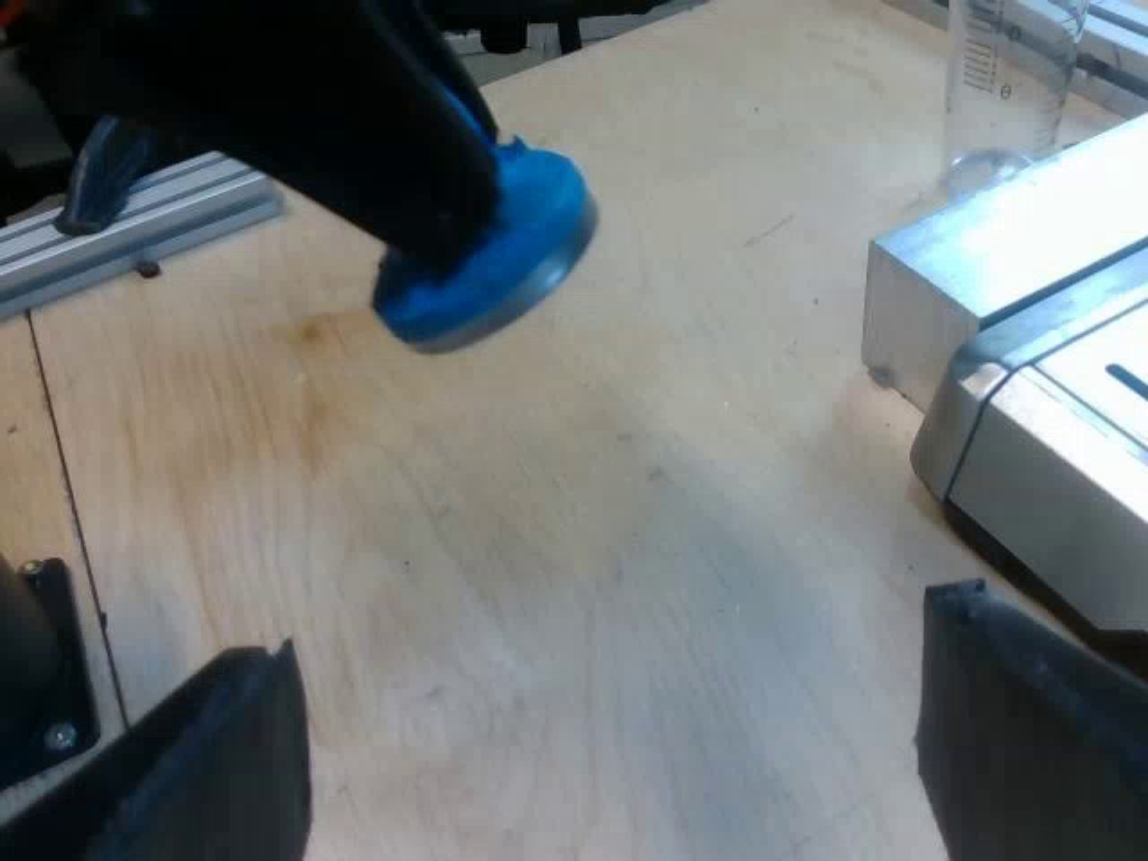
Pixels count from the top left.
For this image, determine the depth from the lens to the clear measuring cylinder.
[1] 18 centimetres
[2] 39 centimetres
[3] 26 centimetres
[2] 39 centimetres
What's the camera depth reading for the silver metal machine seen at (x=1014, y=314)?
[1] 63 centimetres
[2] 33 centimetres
[2] 33 centimetres
